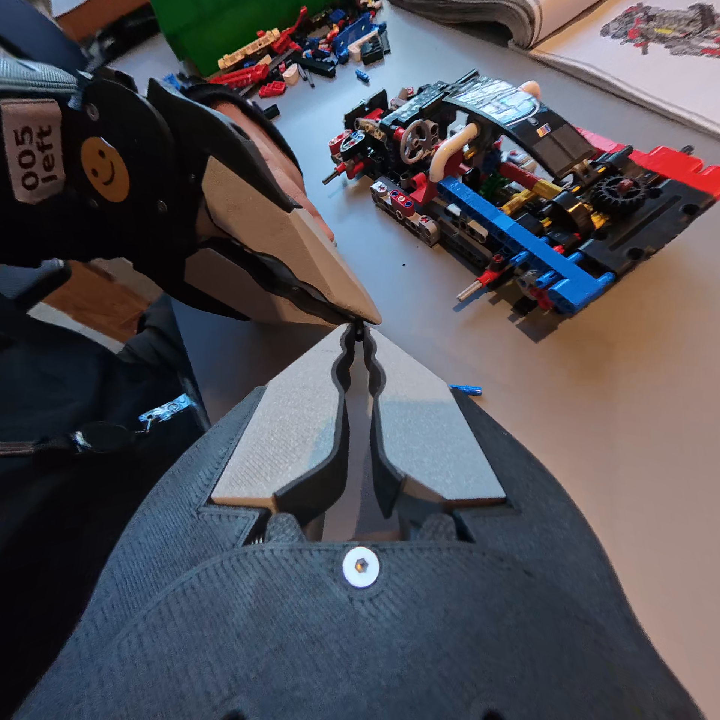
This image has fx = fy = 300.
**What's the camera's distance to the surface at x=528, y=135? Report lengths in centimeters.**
I'd estimate 14.6 centimeters.

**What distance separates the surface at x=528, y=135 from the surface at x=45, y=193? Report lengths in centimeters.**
Looks like 22.3 centimeters.

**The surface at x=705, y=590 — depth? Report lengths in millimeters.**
Looks like 119 millimeters.

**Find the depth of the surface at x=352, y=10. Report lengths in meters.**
The camera is 0.383 meters from the surface at x=352, y=10.

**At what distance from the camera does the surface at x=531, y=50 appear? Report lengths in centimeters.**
It's roughly 27.3 centimeters from the lens.

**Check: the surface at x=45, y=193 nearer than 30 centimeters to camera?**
Yes.

